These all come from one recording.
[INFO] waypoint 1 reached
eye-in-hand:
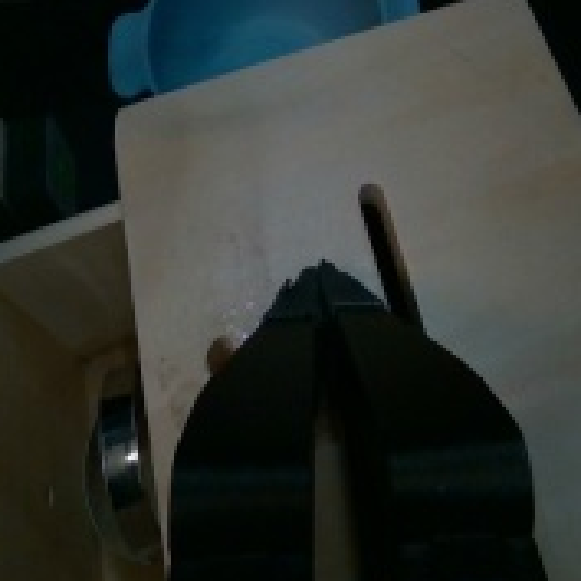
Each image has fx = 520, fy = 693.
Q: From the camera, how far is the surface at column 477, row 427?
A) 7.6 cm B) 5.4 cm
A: A
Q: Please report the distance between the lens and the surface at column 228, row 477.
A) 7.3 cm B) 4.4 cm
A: A
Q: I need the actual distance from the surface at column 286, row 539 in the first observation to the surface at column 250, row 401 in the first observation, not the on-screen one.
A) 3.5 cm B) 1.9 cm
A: B
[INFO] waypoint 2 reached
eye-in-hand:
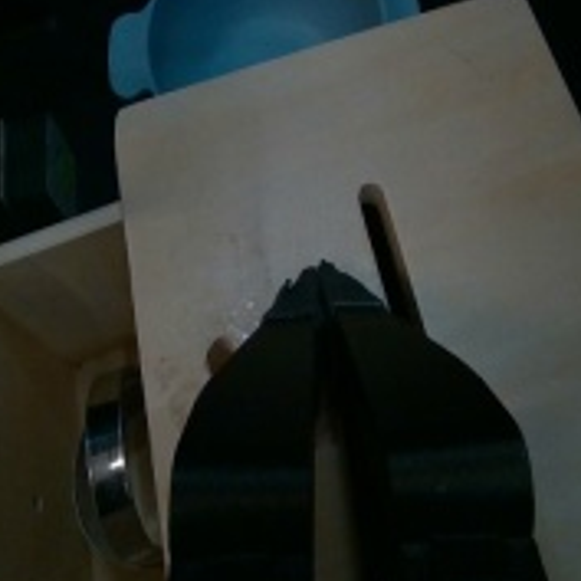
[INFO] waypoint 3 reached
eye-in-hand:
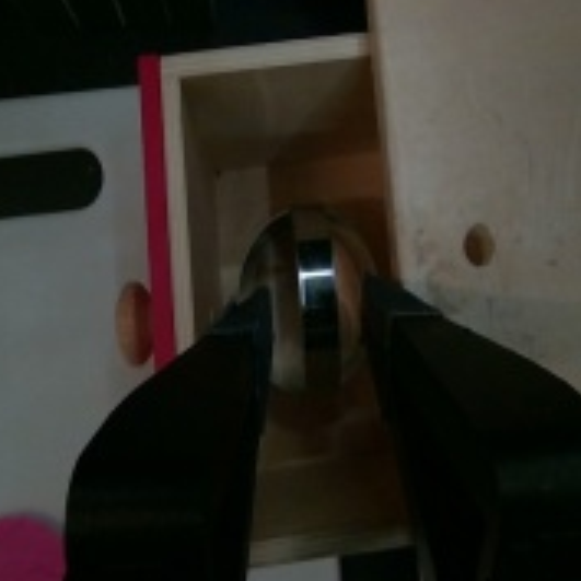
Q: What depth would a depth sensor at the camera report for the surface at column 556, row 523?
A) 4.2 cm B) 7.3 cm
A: B
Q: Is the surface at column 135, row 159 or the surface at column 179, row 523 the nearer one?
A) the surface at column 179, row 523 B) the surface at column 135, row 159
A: A
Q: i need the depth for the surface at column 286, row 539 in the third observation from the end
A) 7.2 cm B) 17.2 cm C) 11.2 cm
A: A
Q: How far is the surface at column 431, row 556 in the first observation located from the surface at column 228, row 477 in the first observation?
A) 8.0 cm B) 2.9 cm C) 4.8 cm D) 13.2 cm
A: B
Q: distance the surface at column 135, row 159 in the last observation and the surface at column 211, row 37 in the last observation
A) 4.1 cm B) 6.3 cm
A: B
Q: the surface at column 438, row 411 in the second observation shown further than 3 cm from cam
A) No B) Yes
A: B
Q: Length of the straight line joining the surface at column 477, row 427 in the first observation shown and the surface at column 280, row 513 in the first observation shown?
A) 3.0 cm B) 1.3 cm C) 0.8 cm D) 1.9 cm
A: A
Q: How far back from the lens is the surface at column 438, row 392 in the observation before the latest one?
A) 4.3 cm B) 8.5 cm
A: B
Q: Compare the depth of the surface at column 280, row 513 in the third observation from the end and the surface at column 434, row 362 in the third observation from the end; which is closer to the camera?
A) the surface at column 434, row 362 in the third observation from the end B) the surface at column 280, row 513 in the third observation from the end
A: B
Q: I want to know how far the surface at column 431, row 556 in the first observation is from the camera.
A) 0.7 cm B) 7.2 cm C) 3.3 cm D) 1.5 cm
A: B
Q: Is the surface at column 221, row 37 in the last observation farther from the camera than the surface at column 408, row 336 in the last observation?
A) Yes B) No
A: A
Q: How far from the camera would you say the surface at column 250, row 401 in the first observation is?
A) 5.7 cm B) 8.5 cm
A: B
